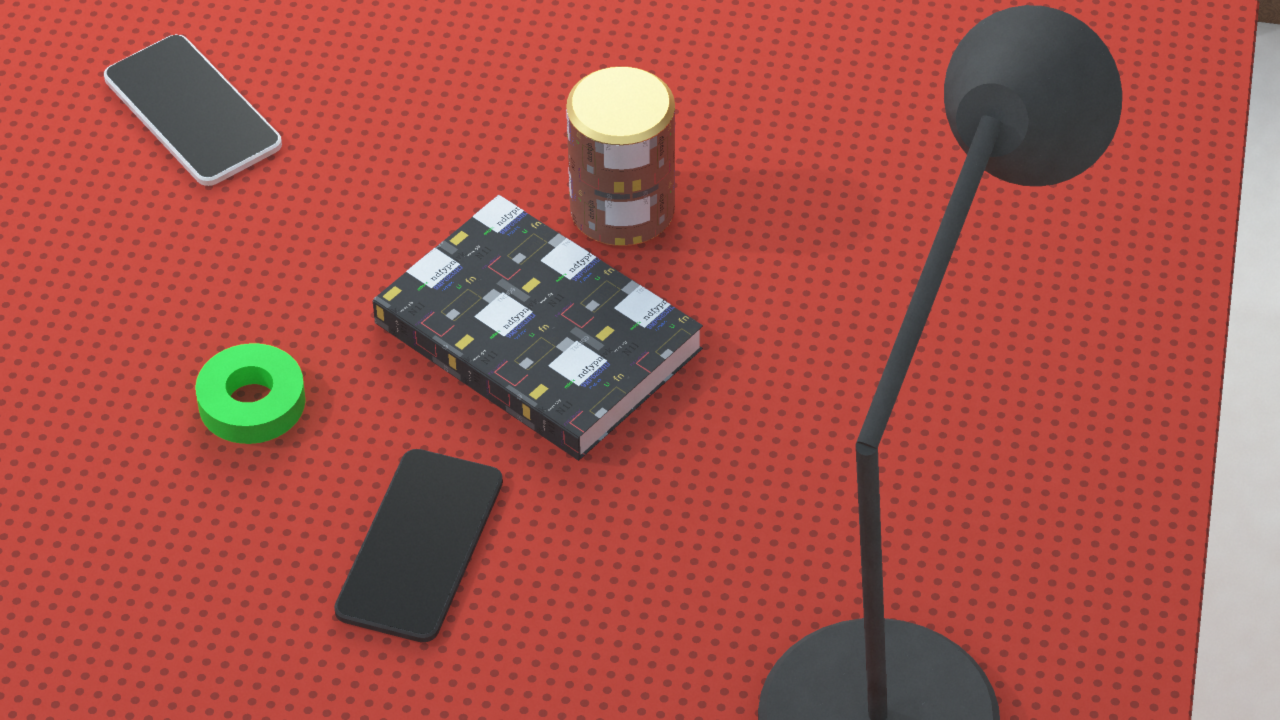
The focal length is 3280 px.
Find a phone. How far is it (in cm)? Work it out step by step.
Position in the image: (419, 545)
Edge pixels: (371, 524), (466, 565)
Span in the image = √((466 - 371)² + (565 - 524)²) = 103 px
Physical span ≈ 7.0 cm
Depth = focal length · physical span / span in the image = 3280 · 7.0 / 103 = 222.9 cm
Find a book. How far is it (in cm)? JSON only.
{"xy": [538, 326], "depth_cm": 221.6}
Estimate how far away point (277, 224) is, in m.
2.31
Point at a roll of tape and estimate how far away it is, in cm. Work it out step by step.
Position in the image: (256, 414)
Edge pixels: (197, 400), (303, 386)
Span in the image = √((303 - 197)² + (400 - 386)²) = 107 px
Physical span ≈ 7.1 cm
Depth = focal length · physical span / span in the image = 3280 · 7.1 / 107 = 217.6 cm
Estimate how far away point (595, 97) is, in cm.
223.6
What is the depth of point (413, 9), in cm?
245.2
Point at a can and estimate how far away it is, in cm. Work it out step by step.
Position in the image: (621, 155)
Edge pixels: (620, 67), (620, 245)
Span in the image = 245 - 67 = 178 px
Physical span ≈ 12.6 cm
Depth = focal length · physical span / span in the image = 3280 · 12.6 / 178 = 232.2 cm
